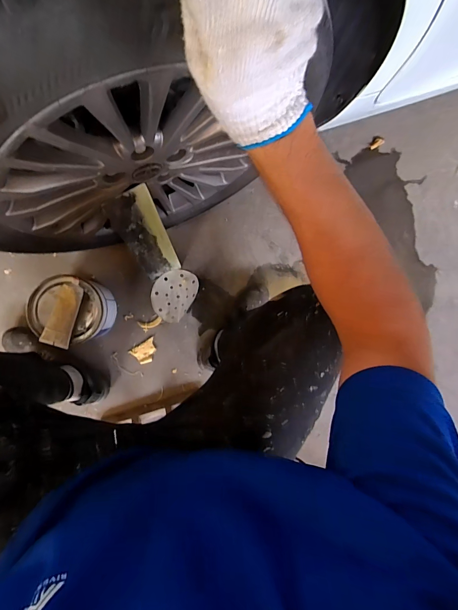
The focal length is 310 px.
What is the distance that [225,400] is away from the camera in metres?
0.439

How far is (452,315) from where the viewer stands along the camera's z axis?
1.030 meters

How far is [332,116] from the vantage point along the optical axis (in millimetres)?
622

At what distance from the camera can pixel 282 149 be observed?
239mm

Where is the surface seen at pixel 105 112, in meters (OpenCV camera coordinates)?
(-0.133, -0.207, 0.330)

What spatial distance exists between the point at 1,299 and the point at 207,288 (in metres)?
0.530

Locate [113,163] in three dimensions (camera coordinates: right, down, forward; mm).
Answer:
(-177, -216, 470)

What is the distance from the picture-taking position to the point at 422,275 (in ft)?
3.332

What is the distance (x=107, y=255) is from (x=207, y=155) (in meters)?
0.408

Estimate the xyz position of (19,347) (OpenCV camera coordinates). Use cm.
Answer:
(-50.7, 10.3, 74.5)

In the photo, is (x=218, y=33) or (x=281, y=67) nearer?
(x=218, y=33)

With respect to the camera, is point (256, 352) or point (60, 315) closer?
point (256, 352)

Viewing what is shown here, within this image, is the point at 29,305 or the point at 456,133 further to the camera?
the point at 456,133

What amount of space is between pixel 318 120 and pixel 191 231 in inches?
15.76

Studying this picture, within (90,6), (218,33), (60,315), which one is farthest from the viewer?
(60,315)

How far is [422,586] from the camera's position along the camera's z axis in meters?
0.158

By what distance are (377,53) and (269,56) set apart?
1.424ft

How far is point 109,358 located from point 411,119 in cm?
114.6

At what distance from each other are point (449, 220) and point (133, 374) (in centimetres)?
112.2

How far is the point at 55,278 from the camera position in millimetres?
671

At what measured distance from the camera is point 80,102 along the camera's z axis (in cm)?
30.5

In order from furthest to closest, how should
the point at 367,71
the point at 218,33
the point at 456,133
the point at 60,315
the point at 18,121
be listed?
the point at 456,133, the point at 60,315, the point at 367,71, the point at 18,121, the point at 218,33

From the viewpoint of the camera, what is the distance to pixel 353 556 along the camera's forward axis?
185mm
